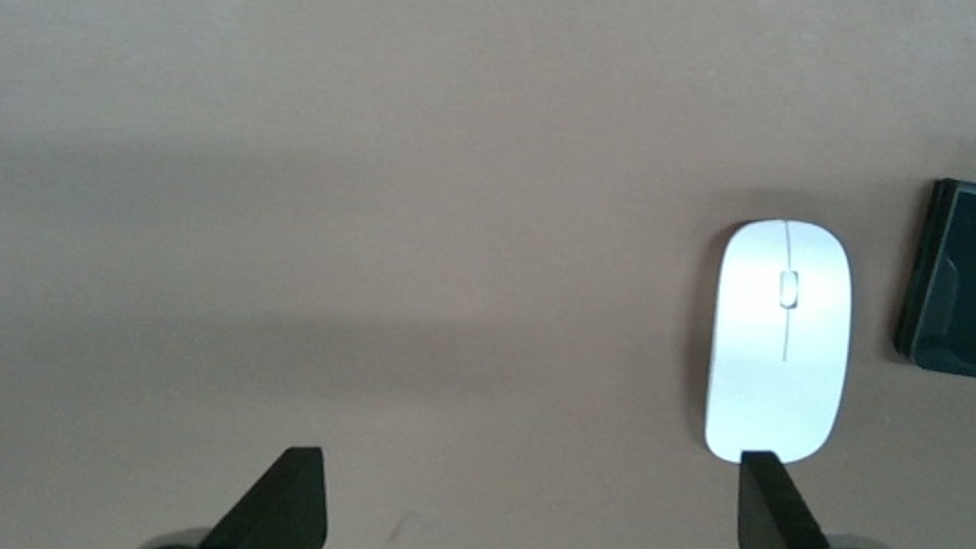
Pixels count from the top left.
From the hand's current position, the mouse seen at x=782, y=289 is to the right.
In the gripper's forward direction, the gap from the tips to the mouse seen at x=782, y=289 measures 12.9 cm.
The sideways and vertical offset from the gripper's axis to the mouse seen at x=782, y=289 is 9.5 cm to the right and 2.4 cm up.
